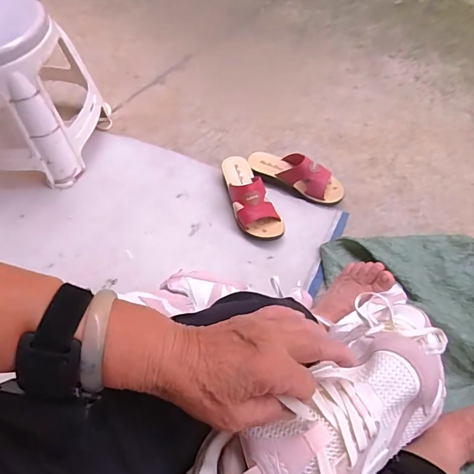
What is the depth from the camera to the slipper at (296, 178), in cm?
95.5
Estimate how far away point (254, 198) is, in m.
0.869
